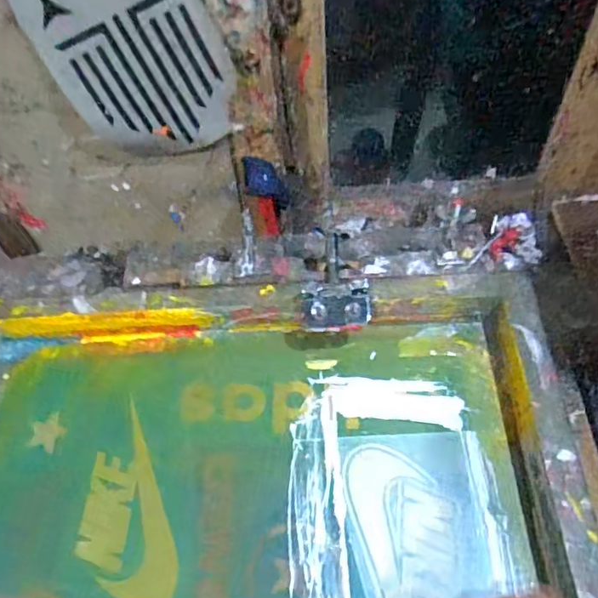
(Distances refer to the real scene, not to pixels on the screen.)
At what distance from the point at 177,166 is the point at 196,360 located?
0.235 meters

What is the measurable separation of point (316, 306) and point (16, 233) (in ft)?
1.451

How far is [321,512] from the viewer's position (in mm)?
438

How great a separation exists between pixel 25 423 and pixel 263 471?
0.235 meters

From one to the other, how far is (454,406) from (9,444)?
41.5cm

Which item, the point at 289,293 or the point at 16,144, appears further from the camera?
the point at 16,144

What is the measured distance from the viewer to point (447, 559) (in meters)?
0.411

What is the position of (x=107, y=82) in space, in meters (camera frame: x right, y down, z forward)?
(-0.184, -0.203, 0.549)

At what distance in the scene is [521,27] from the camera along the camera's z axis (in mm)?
707

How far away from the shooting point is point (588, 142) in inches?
28.60

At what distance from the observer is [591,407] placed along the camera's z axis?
492 millimetres

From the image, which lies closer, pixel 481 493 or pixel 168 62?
pixel 481 493

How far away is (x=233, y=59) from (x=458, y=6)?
0.326m

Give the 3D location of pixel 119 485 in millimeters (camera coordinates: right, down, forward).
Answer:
(-159, 165, 462)

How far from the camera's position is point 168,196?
0.679 m

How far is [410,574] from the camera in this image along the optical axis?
1.328 ft

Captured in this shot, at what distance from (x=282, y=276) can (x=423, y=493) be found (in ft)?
0.790

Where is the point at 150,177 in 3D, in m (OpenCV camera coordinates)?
(-0.174, -0.138, 0.656)

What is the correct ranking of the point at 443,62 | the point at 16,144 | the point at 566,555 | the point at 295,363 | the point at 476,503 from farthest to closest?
1. the point at 443,62
2. the point at 16,144
3. the point at 295,363
4. the point at 476,503
5. the point at 566,555

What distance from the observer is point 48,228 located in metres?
0.717

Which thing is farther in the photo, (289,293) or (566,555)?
(289,293)

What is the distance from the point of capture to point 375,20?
71.6cm

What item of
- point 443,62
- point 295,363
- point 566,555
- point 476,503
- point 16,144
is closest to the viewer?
point 566,555
